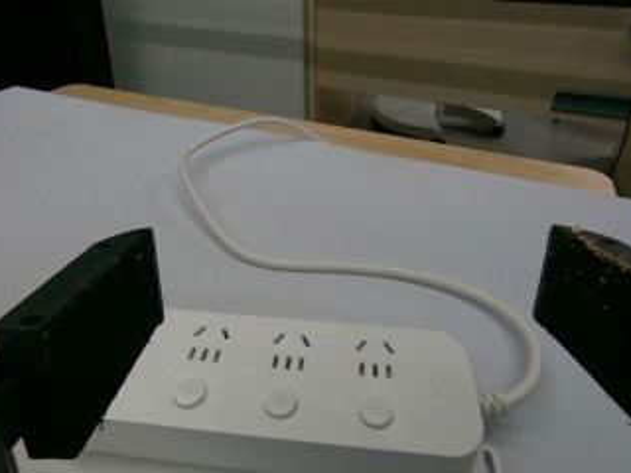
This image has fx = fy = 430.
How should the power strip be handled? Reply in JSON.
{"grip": "hold the body by its sides", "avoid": ["pulling the cord", "pressing the buttons"]}

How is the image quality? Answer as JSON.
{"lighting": "dim indoor", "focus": "slightly soft"}

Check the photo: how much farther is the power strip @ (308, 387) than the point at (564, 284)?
10.3 cm

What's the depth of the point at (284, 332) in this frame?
21.7 cm

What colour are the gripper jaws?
Black

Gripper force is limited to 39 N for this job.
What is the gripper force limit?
39 N

